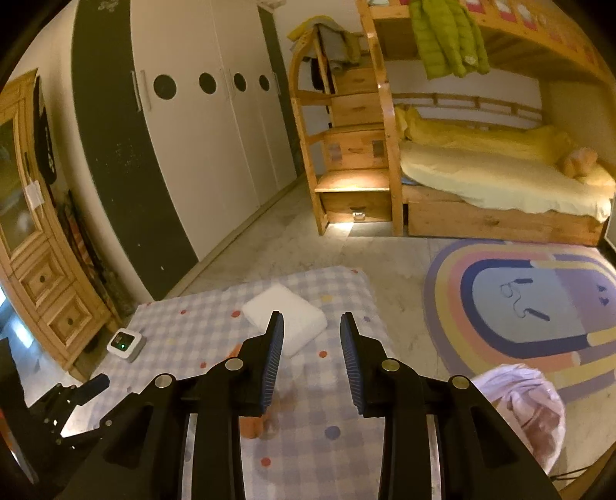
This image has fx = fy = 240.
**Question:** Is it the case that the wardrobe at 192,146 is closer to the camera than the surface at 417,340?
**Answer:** Nope

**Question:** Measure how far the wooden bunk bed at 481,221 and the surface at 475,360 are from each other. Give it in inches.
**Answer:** 29.2 in

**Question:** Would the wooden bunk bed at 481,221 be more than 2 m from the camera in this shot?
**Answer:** Nope

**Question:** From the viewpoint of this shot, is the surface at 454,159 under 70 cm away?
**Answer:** Nope

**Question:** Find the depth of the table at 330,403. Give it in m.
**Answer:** 0.207 m

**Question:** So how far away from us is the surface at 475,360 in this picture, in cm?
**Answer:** 56.2 cm

